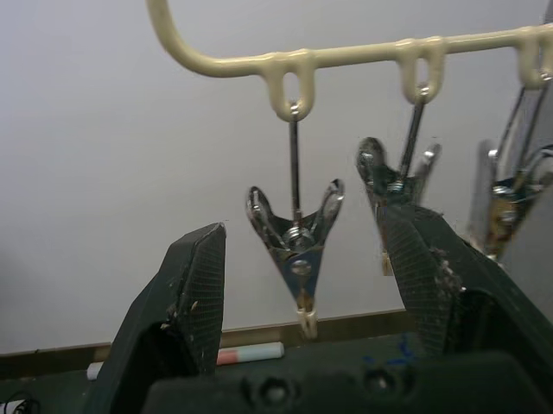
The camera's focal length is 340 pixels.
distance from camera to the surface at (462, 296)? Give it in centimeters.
Depth: 6.4 centimeters.
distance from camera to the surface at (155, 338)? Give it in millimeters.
64 millimeters from the camera.
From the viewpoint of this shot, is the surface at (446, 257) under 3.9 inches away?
yes
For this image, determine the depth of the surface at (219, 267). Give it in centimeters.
It's about 9.6 centimeters away.
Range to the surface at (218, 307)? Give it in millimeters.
87 millimeters or so.
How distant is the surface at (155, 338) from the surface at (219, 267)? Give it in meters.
Around 0.033 meters, point to point.
